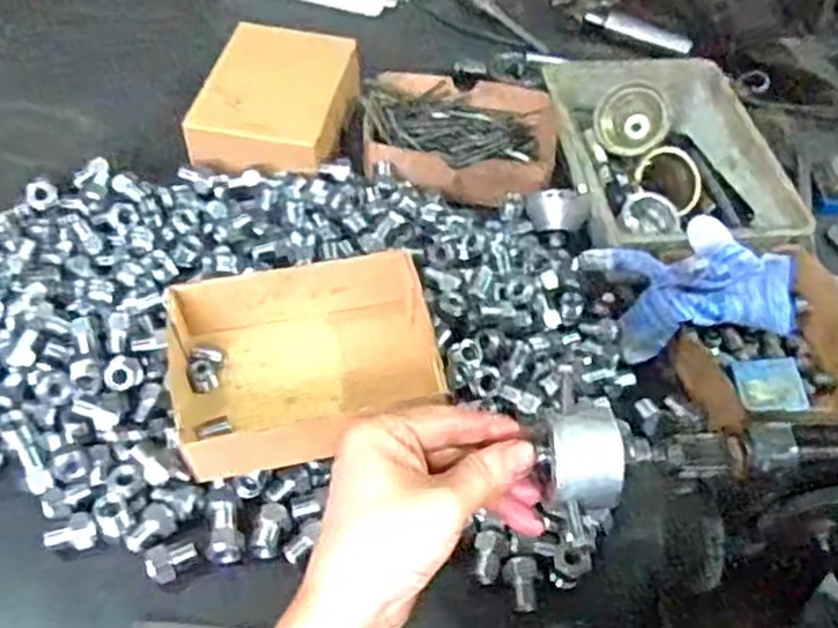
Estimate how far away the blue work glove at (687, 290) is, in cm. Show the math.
Endpoints: (578, 257), (797, 328)
Actual size ≈ 17.0 cm
Apparent size = sqrt((797 - 578)^2 + (328 - 257)^2) = 230 px
Focal length ≈ 790 px
Distance = focal length * actual size / apparent size = 790 * 17.0 / 230 = 58.4 cm
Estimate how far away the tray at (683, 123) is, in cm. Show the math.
Endpoints: (542, 70), (811, 243)
Actual size ≈ 28.8 cm
Apparent size = sqrt((811 - 542)^2 + (243 - 70)^2) = 320 px
Distance = focal length * actual size / apparent size = 790 * 28.8 / 320 = 71.1 cm
